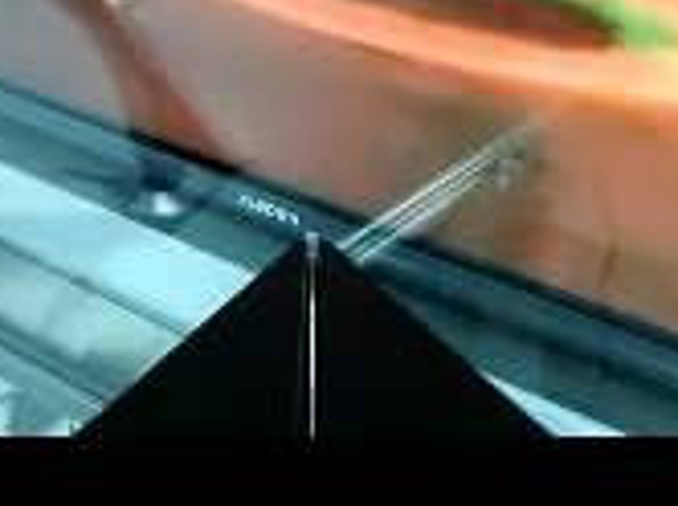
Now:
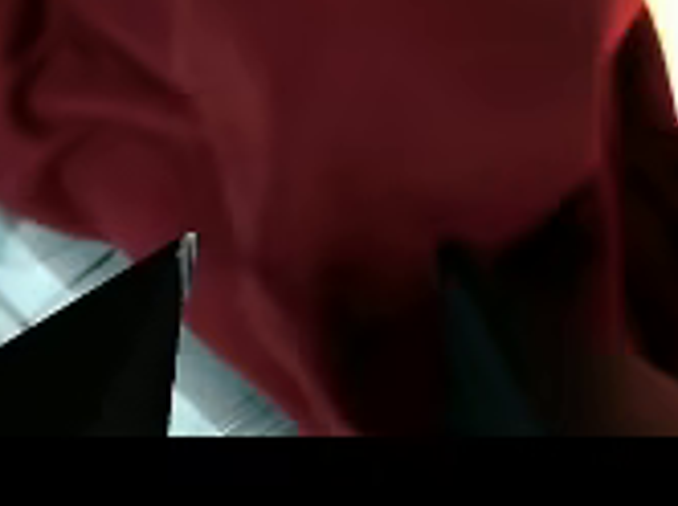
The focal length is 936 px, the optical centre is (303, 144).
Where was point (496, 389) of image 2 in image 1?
on the gripper
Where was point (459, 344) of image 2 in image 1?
on the gripper
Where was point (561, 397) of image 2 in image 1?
on the gripper
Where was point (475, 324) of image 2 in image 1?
on the gripper
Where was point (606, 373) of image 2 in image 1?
on the gripper
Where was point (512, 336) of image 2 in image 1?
on the gripper
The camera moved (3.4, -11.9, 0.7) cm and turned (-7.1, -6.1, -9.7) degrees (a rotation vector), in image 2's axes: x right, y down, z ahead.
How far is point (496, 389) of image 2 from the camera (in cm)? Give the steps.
In image 1: it moves with the camera, so can't triangulate
Depth ≈ 15.6 cm
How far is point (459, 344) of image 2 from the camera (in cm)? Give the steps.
In image 1: it moves with the camera, so can't triangulate
Depth ≈ 17.9 cm
